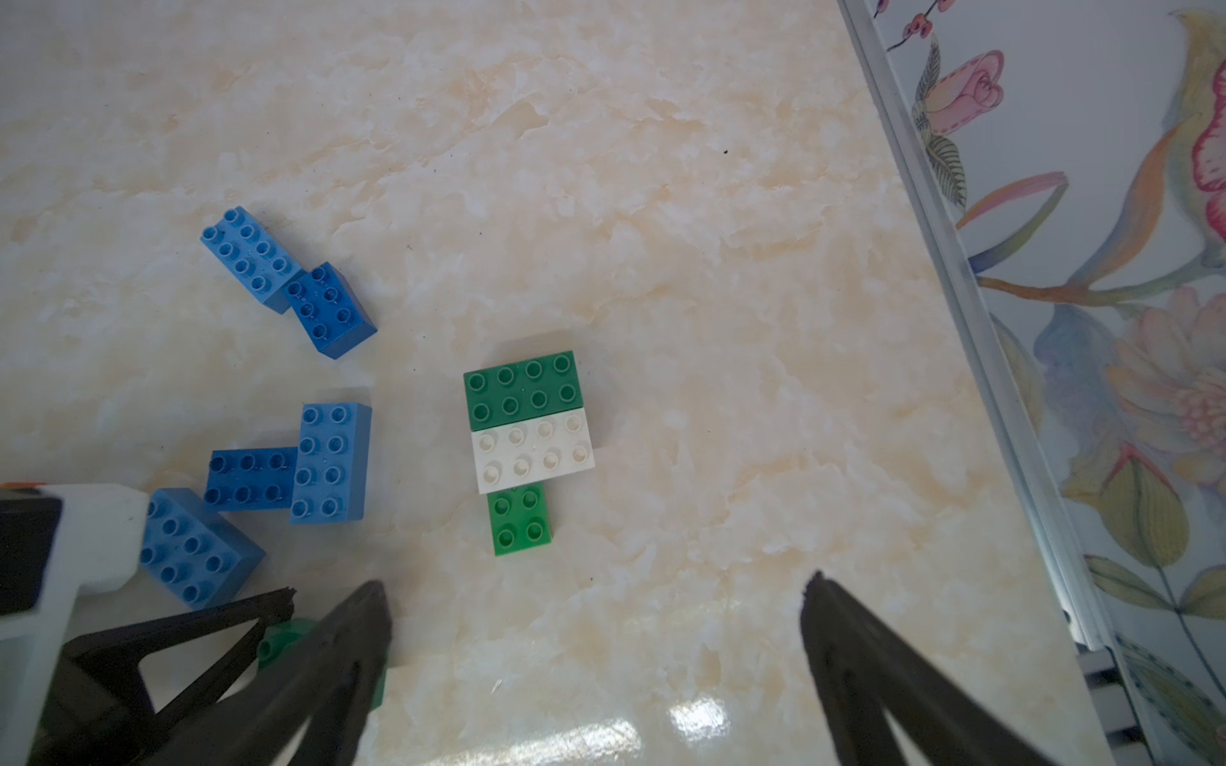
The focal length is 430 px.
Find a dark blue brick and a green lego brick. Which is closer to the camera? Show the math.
Dark blue brick: pixel (334, 317), depth ~ 27.3 cm
Green lego brick: pixel (517, 392), depth ~ 24.7 cm
Comparison: 24.7 < 27.3
Answer: green lego brick
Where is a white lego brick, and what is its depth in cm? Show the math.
Location: (543, 448)
Edges: (475, 464), (589, 437)
Size in pixels = sqrt((589 - 475)**2 + (464 - 437)**2) = 117 px
True size ~ 6.4 cm
Distance = focal length * true size / size in pixels = 430 * 6.4 / 117 = 23.5 cm
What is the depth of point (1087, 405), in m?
0.292
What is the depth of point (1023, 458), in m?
0.313
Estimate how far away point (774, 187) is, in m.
0.335
